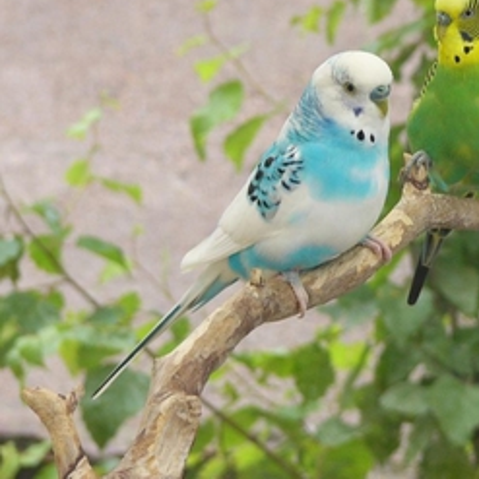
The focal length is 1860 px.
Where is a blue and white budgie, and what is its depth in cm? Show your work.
Pixel: (303, 191)
Edge pixels: (97, 396), (388, 70)
Apparent span = sqrt((388 - 97)^2 + (396 - 70)^2) = 437 px
True span: about 16.4 cm
Depth = focal length * true span / apparent span = 1860 * 16.4 / 437 = 69.8 cm
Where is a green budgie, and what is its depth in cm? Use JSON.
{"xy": [478, 99], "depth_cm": 76.0}
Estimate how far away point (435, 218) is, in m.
0.74
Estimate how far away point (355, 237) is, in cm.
70.0
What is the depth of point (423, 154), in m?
0.77
